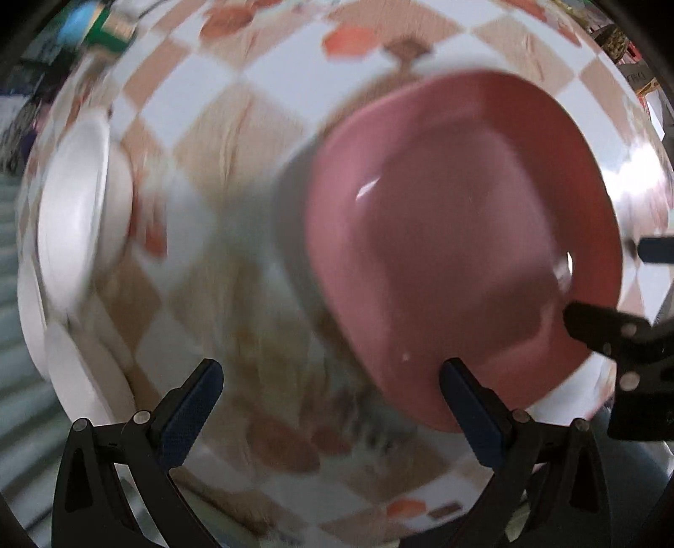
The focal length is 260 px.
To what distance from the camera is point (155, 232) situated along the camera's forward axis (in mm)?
172

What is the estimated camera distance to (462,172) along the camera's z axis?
0.433 feet

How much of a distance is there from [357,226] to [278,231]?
0.160 ft

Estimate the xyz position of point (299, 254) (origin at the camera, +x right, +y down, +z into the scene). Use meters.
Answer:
(-0.019, -0.018, 0.156)

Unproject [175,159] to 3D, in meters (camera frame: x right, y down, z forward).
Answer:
(-0.123, -0.099, 0.161)

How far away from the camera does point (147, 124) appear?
0.16 metres

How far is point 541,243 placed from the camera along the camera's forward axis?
128 millimetres

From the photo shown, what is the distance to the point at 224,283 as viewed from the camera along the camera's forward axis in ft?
0.55

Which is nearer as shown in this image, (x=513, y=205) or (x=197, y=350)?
(x=513, y=205)

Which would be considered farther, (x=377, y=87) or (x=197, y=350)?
(x=197, y=350)

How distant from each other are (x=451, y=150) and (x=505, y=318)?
112mm

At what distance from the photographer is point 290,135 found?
5.76 inches

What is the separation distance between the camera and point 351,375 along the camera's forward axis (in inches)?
6.64

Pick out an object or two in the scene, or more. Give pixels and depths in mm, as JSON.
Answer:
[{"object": "glossy pink rounded-rectangular dish", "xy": [463, 236], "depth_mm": 139}]

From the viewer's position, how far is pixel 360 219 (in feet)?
0.48

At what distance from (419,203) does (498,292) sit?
7.5 cm

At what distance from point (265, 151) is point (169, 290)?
12.8 cm
